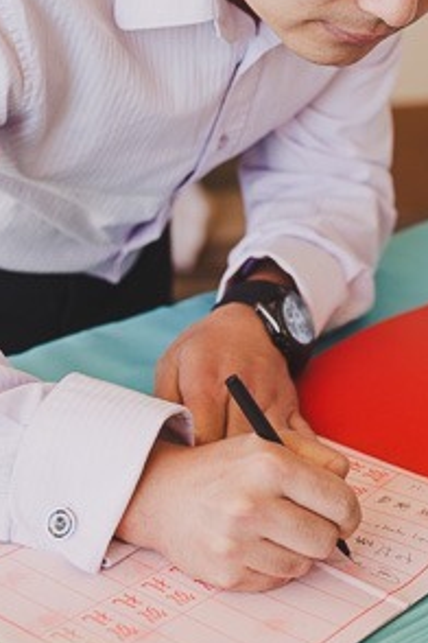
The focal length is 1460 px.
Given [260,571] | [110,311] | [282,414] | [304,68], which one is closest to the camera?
[260,571]

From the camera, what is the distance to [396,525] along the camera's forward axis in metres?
0.98

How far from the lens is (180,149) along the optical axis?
1357 mm

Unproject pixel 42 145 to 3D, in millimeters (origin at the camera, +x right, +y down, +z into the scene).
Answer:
(-150, -154, 1279)

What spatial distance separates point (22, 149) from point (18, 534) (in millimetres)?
439

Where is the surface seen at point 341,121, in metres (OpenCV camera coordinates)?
(0.13, -0.21, 1.50)

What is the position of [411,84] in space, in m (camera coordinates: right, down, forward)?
(0.53, -0.64, 3.86)

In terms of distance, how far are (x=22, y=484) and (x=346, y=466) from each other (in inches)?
8.3

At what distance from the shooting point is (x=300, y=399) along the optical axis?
1.18m

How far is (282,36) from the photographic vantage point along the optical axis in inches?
45.3

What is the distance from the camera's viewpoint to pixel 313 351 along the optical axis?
1.29 meters

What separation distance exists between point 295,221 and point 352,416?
32 centimetres

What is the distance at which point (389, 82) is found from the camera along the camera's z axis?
153cm

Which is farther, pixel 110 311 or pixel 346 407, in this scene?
pixel 110 311

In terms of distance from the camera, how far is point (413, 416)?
114 cm

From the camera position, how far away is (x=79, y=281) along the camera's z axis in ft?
5.14

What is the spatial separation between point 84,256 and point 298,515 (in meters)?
0.67

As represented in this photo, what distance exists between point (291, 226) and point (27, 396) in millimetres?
460

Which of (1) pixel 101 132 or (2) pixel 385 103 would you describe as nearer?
(1) pixel 101 132

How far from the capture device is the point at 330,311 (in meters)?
1.31

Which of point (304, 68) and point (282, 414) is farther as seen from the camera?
point (304, 68)

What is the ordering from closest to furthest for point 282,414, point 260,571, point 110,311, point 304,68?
point 260,571 < point 282,414 < point 304,68 < point 110,311

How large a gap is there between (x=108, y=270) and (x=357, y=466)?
1.80 ft
